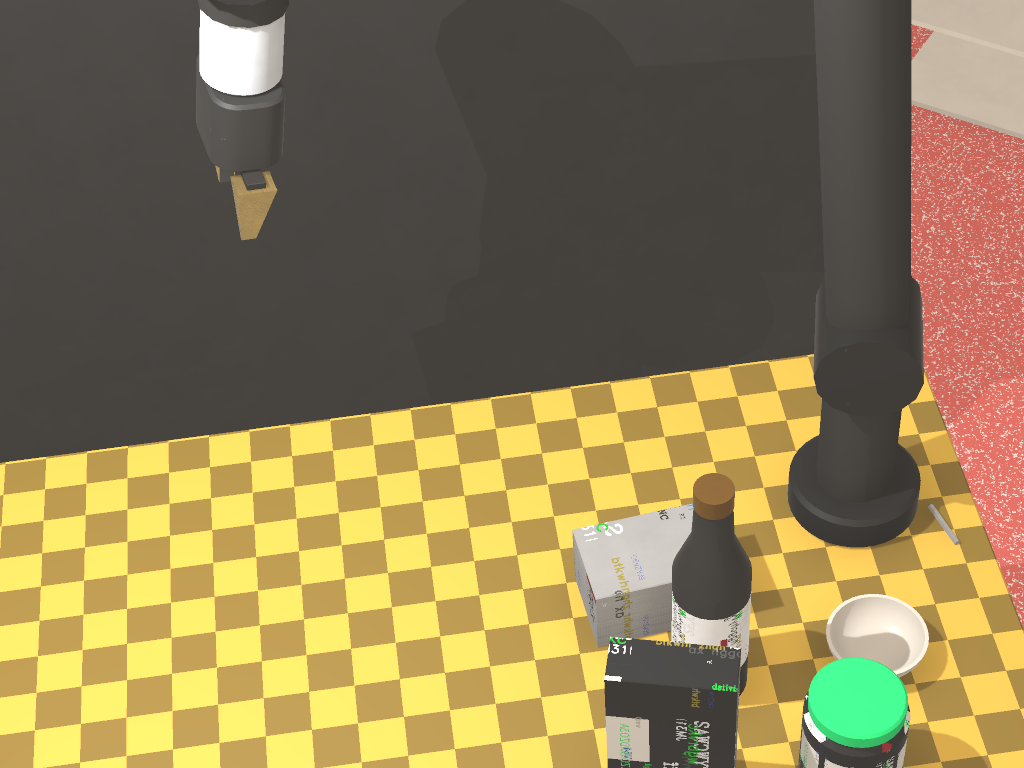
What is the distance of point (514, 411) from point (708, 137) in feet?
1.253

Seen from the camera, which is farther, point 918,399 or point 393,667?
point 918,399

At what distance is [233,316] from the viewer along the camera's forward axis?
2.094m

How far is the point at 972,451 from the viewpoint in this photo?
102.27 inches

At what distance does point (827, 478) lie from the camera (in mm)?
1675

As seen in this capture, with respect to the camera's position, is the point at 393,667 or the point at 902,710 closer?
the point at 902,710

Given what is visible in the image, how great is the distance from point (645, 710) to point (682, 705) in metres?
0.029

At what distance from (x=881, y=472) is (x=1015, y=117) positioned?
5.039ft

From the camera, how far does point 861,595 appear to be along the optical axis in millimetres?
1620

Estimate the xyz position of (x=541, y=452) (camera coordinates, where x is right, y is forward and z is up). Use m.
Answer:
(0.026, 1.781, -0.061)

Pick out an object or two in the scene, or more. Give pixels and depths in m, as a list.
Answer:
- bottle (713, 575): 1.475 m

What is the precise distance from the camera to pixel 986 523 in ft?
8.250

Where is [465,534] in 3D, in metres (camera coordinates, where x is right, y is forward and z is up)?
(-0.040, 1.721, -0.129)

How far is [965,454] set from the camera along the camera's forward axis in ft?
8.513

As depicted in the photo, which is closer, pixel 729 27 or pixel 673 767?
pixel 673 767

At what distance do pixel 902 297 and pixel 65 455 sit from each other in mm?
768

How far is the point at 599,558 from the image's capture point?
161.2cm

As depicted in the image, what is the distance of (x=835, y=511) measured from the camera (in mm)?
1670
